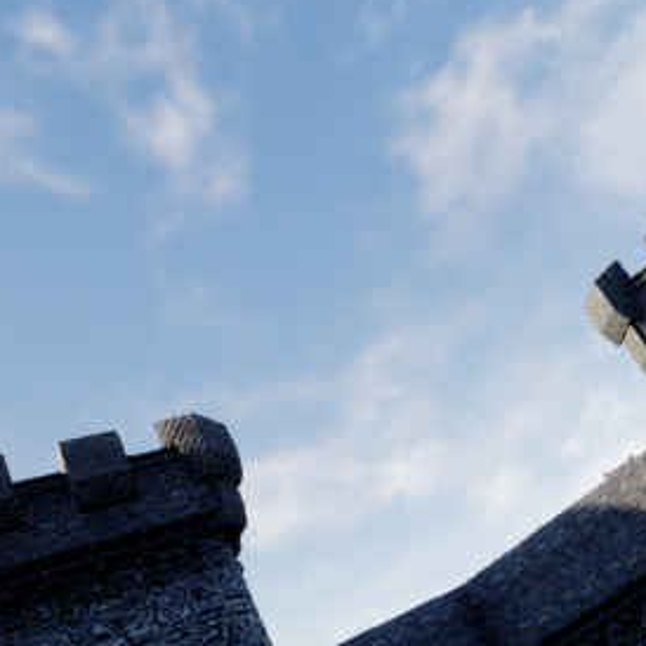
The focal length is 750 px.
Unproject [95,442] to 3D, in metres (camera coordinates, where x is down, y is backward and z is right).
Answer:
(3.11, -19.69, -5.41)

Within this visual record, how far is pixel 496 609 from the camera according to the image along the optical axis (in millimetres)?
19364

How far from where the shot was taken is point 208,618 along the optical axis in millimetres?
17972

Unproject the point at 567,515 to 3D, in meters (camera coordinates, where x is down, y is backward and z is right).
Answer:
(5.03, -18.54, 6.40)

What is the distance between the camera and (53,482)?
1935 cm

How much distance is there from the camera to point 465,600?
20.0m

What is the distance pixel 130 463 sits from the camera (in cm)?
2009

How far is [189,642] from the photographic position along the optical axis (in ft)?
57.5

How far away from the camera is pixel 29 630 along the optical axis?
56.5ft

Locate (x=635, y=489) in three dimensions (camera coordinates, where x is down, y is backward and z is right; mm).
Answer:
(4104, -17435, 7798)

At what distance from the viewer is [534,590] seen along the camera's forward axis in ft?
61.4

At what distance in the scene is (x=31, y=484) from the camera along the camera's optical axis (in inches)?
758
